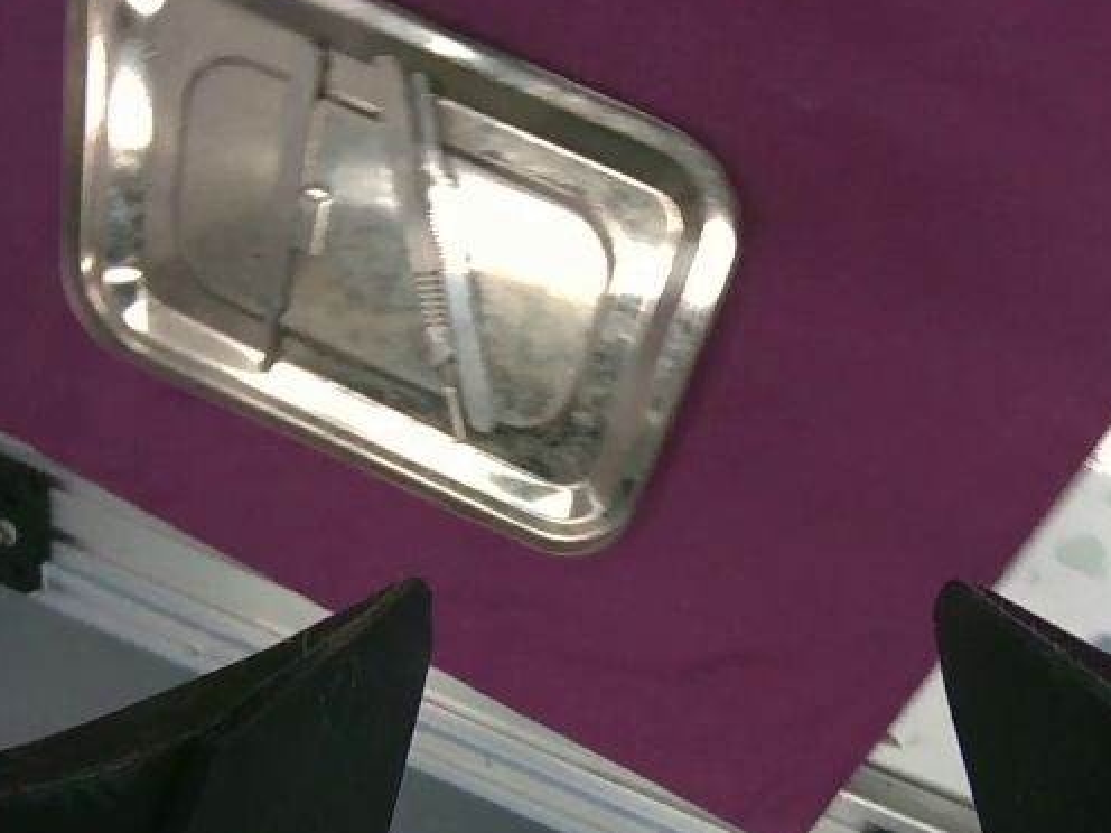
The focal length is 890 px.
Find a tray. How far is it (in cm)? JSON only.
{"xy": [381, 251], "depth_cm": 31.9}
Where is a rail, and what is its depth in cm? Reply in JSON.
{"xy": [583, 811], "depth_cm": 41.3}
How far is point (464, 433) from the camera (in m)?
0.342
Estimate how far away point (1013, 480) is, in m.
0.302
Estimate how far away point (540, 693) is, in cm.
38.8
